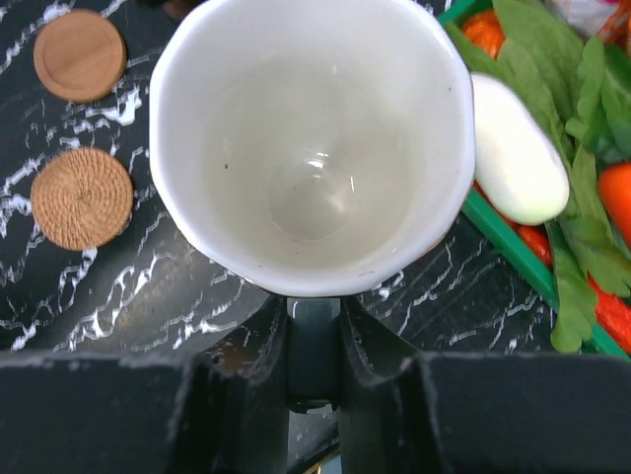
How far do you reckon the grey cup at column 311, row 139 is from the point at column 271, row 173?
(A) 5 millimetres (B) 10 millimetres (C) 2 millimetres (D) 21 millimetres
(D)
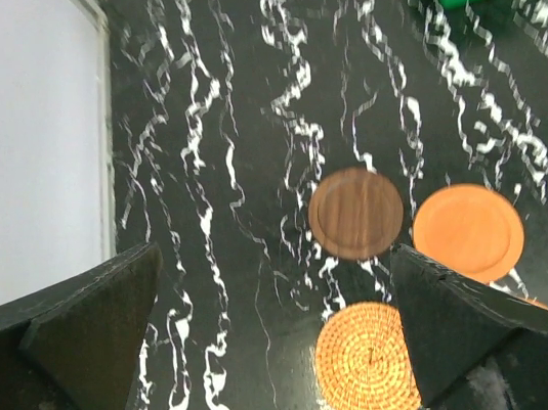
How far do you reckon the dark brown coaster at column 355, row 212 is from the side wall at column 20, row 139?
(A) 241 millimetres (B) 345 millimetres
(B)
